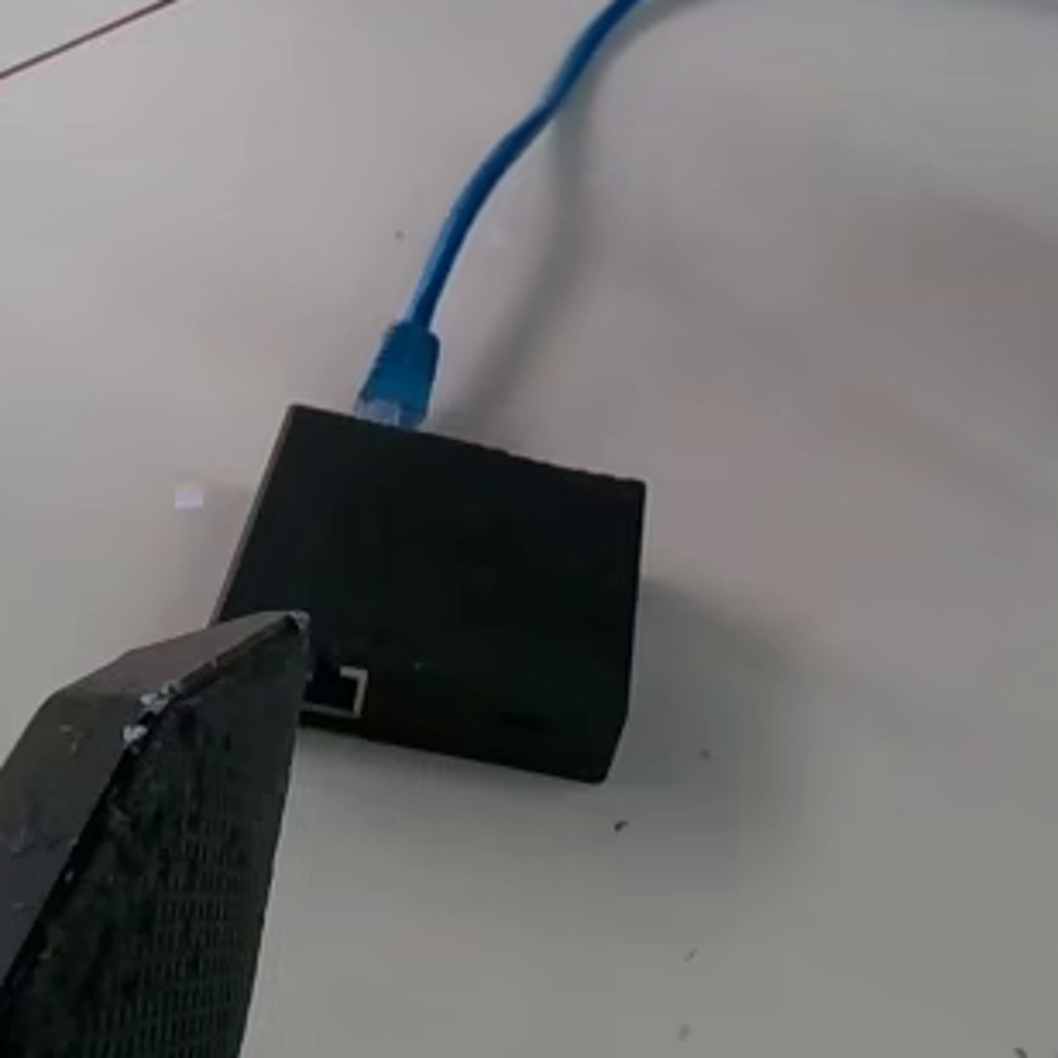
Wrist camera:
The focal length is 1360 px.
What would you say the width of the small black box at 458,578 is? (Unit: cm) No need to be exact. Around 5 cm, I'd say.
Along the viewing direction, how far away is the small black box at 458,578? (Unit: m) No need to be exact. 0.18 m, roughly.
